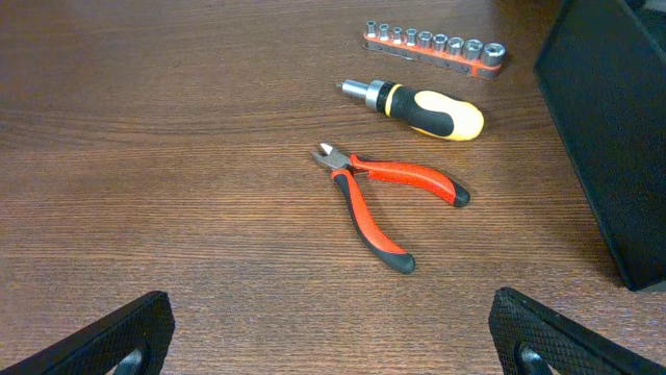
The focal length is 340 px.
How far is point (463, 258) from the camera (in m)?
0.200
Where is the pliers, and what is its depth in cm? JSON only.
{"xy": [414, 175], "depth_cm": 22.1}
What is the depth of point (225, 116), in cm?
28.7
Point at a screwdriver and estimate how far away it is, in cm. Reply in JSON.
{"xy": [438, 115], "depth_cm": 22.6}
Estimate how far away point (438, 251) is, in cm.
20.4
